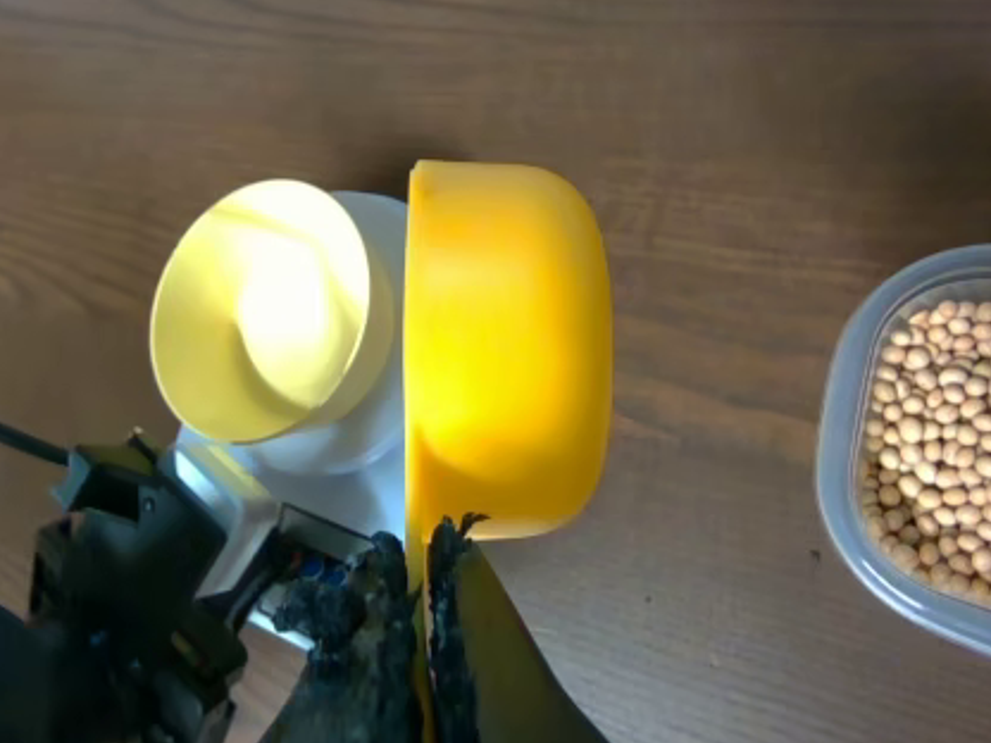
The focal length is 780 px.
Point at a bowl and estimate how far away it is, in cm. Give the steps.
Pixel: (275, 301)
Opposite edges: (238, 188), (295, 426)
Apparent size = sqrt((295 - 238)**2 + (426 - 188)**2) = 245 px
True size ~ 11.4 cm
Depth = focal length * true size / apparent size = 780 * 11.4 / 245 = 36.3 cm
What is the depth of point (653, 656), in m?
0.309
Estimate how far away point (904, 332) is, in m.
0.253
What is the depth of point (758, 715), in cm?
28.9
